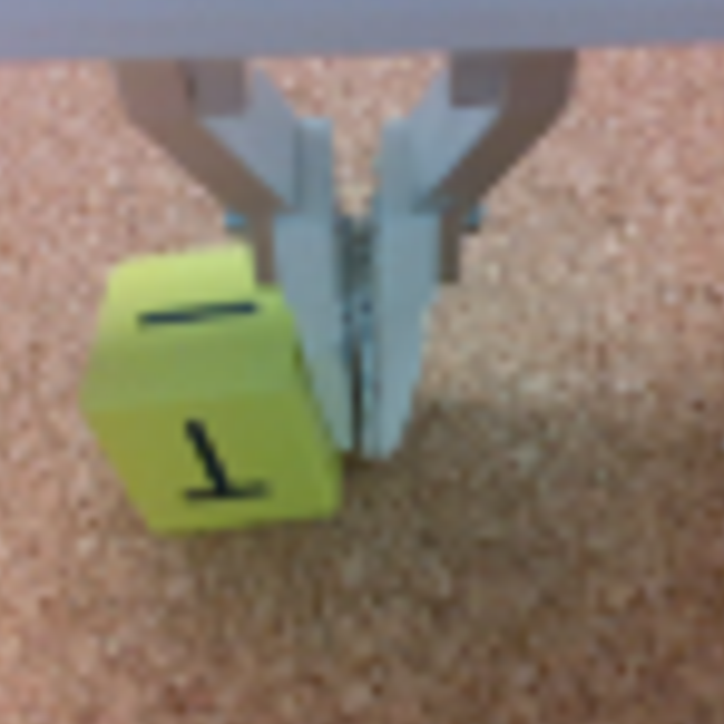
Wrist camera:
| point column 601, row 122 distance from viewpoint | 0.236m |
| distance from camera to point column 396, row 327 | 0.160m |
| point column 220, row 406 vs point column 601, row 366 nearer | point column 220, row 406 |
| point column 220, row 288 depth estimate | 0.167m |
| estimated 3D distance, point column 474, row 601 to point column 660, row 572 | 0.029m |
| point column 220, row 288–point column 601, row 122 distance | 0.113m |
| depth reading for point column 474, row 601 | 0.161m |
